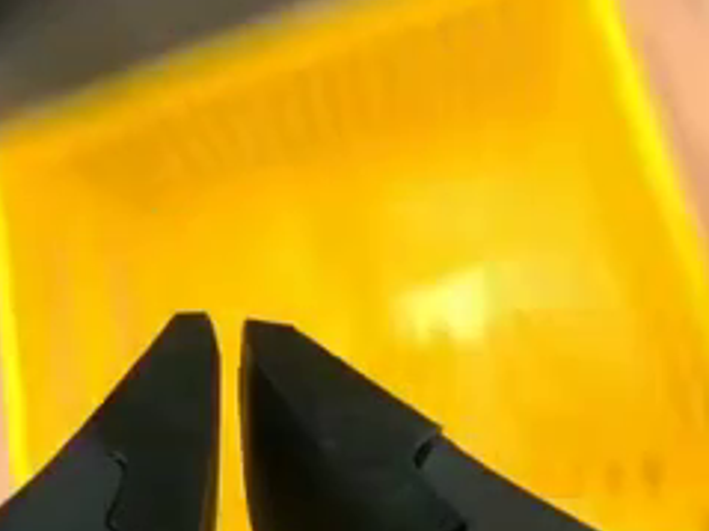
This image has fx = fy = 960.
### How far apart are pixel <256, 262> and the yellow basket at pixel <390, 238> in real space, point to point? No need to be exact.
4 centimetres

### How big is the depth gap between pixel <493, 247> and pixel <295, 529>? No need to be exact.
16 centimetres

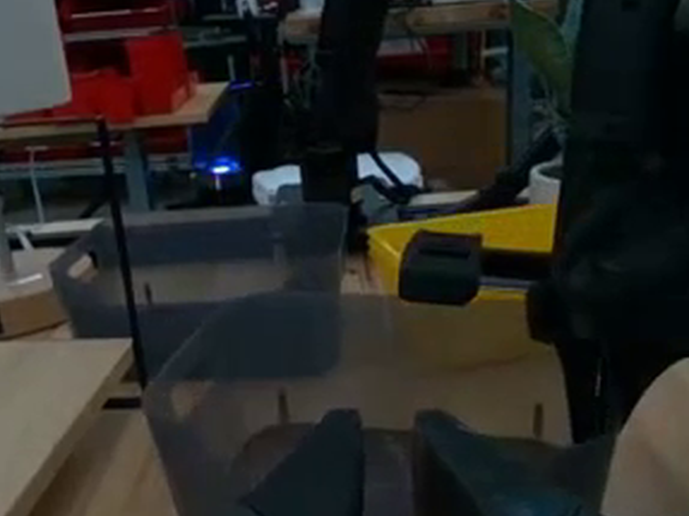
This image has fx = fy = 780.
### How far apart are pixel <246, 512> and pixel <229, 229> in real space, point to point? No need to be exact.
51 centimetres

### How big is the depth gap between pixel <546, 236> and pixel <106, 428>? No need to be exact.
14 centimetres

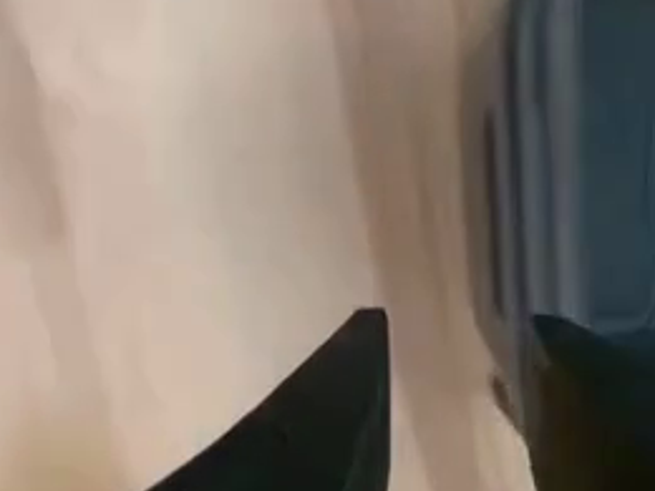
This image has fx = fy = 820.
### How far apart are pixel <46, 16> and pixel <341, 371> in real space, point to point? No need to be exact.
26 centimetres

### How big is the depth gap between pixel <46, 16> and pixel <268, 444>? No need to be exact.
23 centimetres

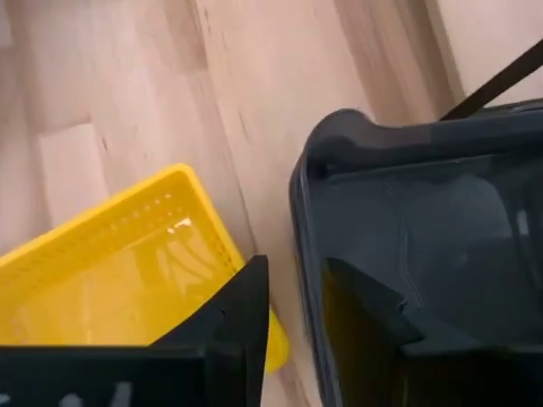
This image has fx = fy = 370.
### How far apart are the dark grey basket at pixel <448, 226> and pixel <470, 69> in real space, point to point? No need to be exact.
11 centimetres

